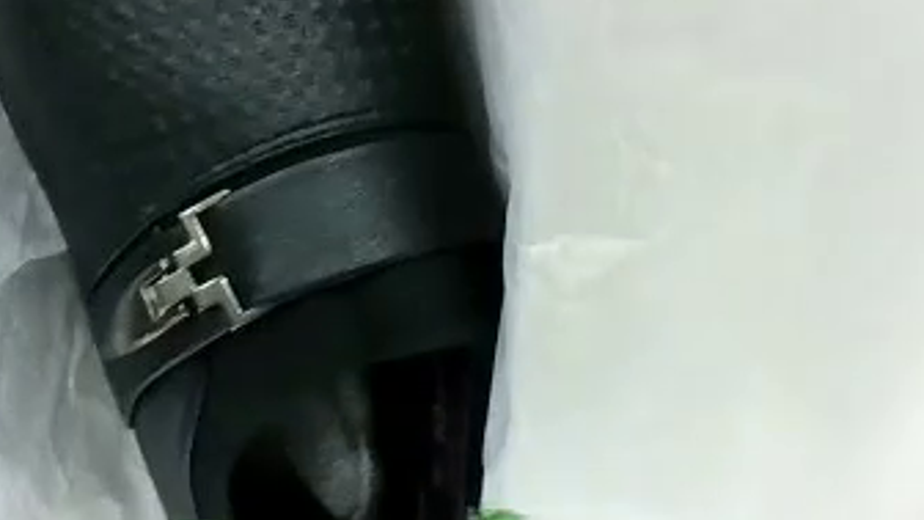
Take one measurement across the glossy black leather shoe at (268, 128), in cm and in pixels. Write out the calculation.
Actual size: about 8.1 cm
Endpoints: (45, 185), (466, 79)
Size in the image = sqrt((466 - 45)^2 + (185 - 79)^2) = 434 px
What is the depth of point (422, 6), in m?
0.168
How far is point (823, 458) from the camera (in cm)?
23.2
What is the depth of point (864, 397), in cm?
23.5
